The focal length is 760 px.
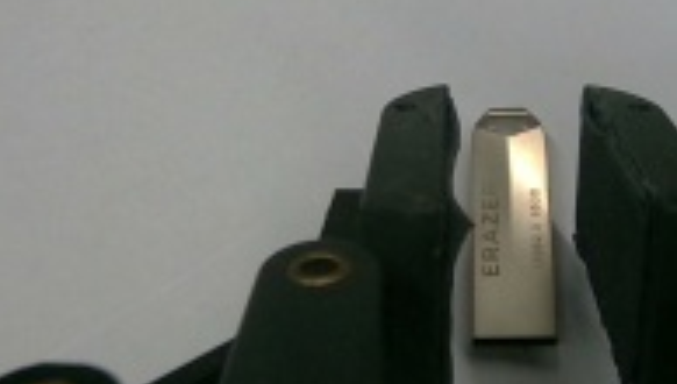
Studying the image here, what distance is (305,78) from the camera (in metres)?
0.138

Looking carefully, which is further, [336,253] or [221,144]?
[221,144]

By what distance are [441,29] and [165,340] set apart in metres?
0.070

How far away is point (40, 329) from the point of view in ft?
0.410

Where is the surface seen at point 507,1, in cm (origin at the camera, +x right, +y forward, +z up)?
(3.2, 13.8, 3.6)

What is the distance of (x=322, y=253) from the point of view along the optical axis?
0.072m

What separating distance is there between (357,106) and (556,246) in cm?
4.2

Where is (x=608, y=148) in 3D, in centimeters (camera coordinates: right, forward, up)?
(2.8, 7.6, 0.4)

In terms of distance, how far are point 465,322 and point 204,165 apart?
2.04 inches

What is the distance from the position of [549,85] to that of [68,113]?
3.41 inches

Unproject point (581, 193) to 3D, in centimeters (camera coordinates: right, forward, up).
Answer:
(2.8, 8.6, 0.0)

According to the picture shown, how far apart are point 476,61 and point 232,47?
0.046m

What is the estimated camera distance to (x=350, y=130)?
0.131 metres

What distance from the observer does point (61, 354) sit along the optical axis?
0.122 meters

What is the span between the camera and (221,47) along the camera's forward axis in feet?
0.478

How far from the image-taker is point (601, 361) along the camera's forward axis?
104 millimetres

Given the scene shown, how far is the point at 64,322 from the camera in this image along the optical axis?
0.408ft

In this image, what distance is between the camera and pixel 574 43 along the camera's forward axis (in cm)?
13.0
